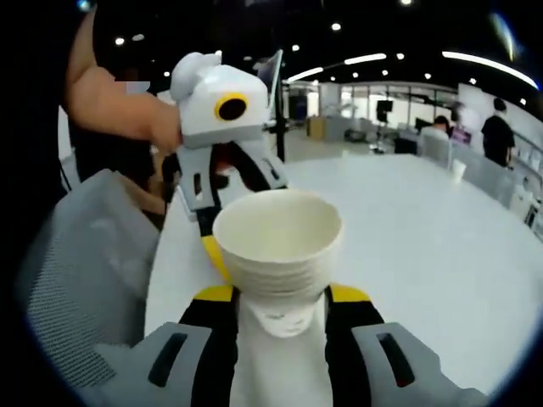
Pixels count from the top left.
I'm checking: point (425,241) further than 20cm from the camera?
Yes
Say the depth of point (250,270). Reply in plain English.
Point (250,270) appears at a camera distance of 7.4cm.
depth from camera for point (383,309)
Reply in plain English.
The estimated depth of point (383,309) from the camera is 15.9cm.
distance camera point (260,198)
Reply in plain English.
Point (260,198) appears at a camera distance of 12.1cm.
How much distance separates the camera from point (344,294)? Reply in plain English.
Point (344,294) lies at roughly 9.0cm from the camera.
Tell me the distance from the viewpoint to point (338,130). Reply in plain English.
Along the camera's viewing axis, point (338,130) is 486.8cm out.
